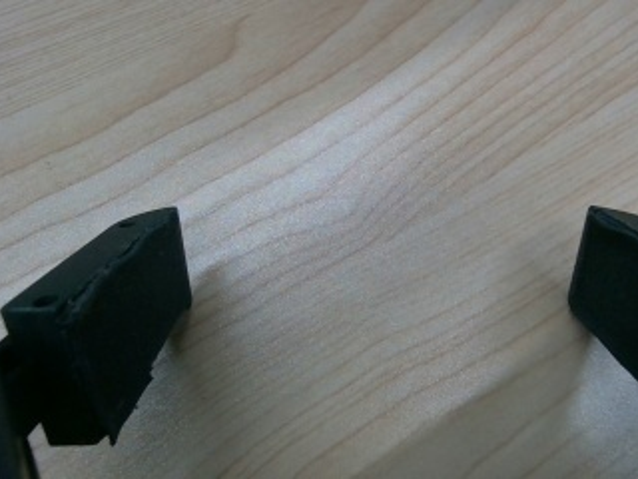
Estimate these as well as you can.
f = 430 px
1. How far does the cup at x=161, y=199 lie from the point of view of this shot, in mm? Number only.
no cup visible
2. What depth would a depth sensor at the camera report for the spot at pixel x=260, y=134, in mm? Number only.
124
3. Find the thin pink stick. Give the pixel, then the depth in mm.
not in view
